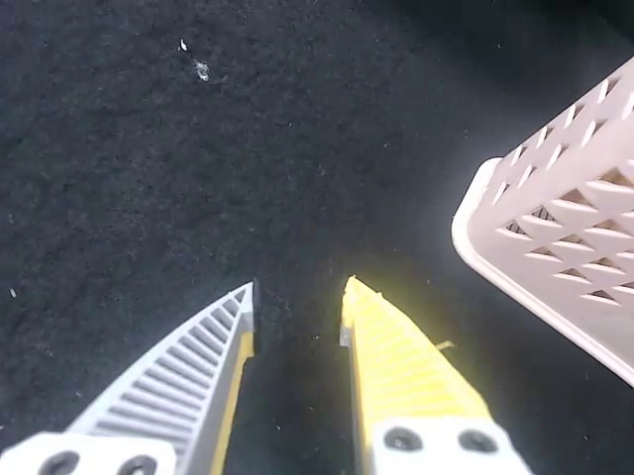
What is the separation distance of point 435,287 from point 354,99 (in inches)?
4.18

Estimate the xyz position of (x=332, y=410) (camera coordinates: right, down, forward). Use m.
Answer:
(0.010, 0.069, 0.175)

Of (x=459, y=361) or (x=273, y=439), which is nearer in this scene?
(x=273, y=439)

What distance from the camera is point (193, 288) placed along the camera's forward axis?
0.576 ft

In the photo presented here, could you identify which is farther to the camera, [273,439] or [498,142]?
[498,142]

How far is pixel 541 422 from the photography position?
0.201m

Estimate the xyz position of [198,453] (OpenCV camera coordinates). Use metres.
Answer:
(-0.018, 0.039, 0.079)

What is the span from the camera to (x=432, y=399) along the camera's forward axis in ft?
0.289

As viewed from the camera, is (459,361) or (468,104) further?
(468,104)

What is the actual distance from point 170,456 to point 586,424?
211 millimetres

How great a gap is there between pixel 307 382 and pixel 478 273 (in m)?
0.104

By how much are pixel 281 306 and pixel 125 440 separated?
11.3 centimetres

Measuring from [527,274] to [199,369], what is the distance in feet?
0.559

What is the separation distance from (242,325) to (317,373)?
69 millimetres

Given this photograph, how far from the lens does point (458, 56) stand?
0.278m

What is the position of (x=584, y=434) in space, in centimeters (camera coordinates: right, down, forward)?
(12.8, 9.3, 20.5)

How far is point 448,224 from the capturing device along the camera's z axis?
0.747 ft

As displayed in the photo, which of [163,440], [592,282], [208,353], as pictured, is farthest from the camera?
[592,282]

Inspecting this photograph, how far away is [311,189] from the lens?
210 millimetres

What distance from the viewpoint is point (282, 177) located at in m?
0.208

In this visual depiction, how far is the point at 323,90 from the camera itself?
235 mm

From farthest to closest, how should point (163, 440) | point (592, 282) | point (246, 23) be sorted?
point (246, 23)
point (592, 282)
point (163, 440)

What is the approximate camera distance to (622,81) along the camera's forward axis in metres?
0.169
